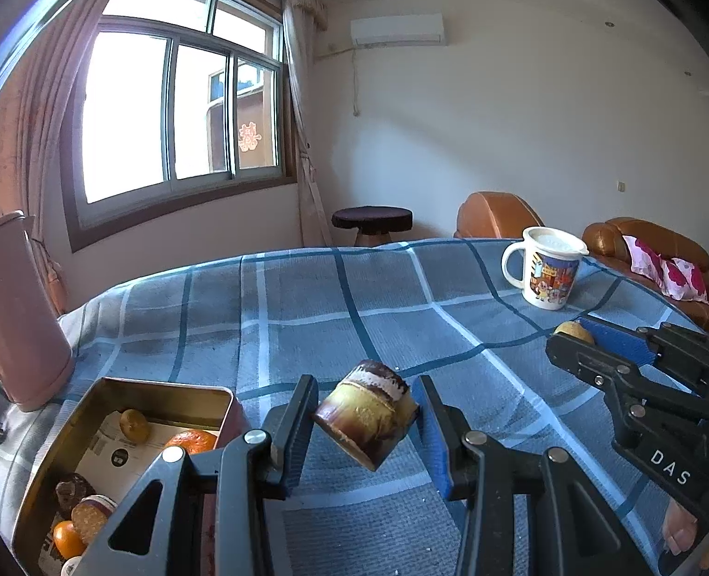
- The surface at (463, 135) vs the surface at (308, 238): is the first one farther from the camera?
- No.
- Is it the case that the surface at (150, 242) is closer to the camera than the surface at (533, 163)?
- Yes.
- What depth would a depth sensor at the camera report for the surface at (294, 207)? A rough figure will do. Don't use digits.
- Two hundred twenty-nine centimetres.
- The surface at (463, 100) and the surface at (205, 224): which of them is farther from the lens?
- The surface at (463, 100).
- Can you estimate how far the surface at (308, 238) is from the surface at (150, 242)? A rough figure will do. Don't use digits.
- One hundred fifty-five centimetres.
